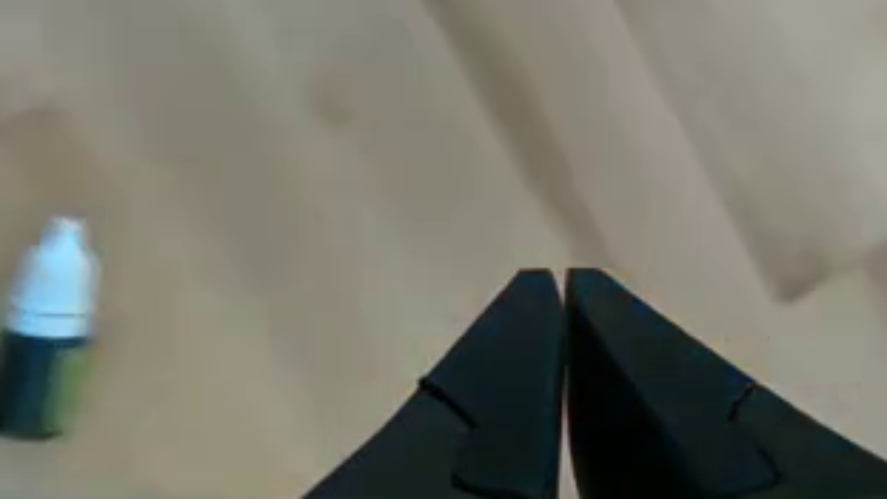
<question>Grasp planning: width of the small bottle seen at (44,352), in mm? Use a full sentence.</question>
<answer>To grasp the small bottle seen at (44,352), the gripper must open about 18 millimeters.</answer>
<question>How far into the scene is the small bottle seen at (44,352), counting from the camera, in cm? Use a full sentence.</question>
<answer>Measured from the camera, the small bottle seen at (44,352) is 20.2 centimeters away.</answer>
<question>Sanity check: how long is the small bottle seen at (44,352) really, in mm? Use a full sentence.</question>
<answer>From one end to the other, the small bottle seen at (44,352) is roughly 48 millimeters.</answer>
